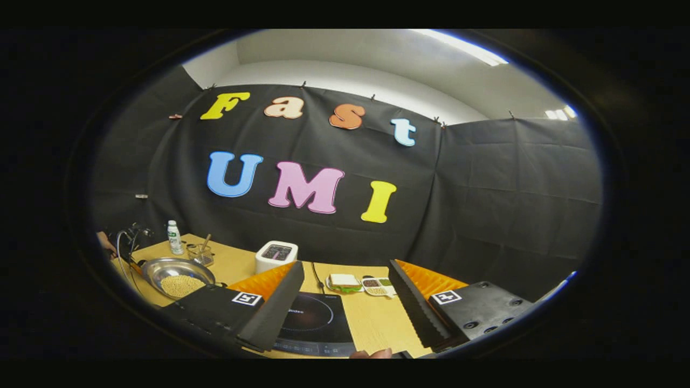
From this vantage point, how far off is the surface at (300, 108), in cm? 81.1
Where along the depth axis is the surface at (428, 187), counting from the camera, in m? 1.002
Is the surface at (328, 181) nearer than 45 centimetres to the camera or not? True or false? false
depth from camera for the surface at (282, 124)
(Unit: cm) 78.2
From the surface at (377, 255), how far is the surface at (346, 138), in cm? 83.0
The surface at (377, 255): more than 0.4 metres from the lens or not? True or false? true
